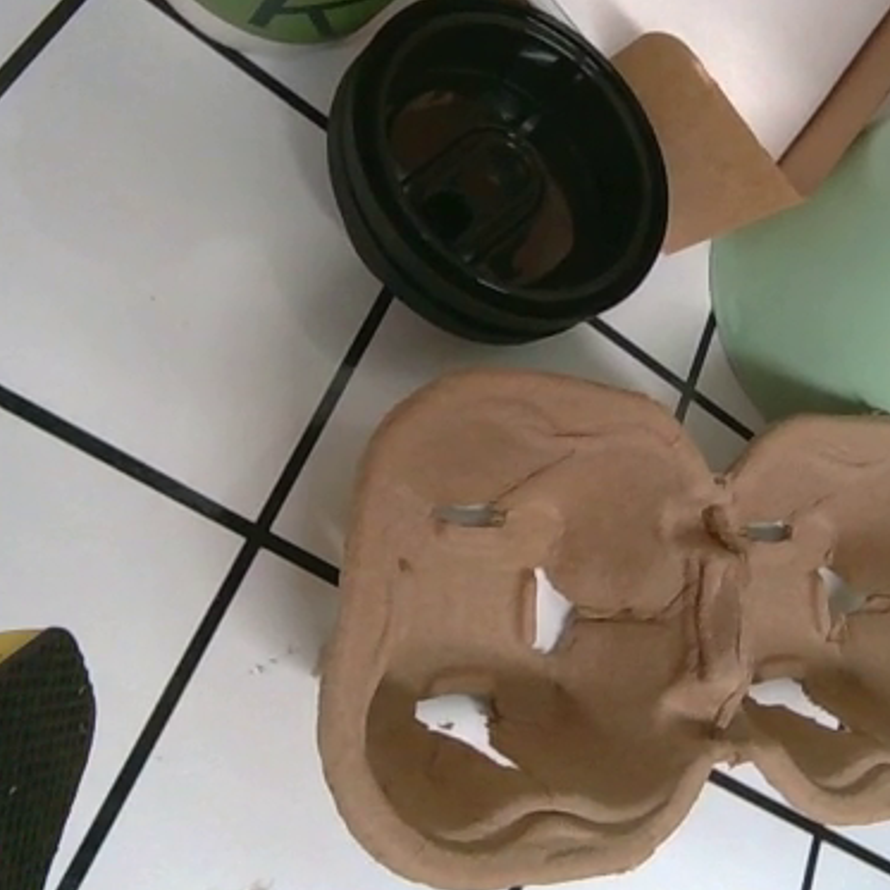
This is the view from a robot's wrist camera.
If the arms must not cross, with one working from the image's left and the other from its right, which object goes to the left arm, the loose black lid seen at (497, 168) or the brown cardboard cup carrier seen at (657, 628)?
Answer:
The loose black lid.
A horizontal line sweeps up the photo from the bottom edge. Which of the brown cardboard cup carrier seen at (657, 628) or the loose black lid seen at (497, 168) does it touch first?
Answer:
The brown cardboard cup carrier.
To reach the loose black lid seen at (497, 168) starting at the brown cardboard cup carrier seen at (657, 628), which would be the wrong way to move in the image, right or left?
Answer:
Right.
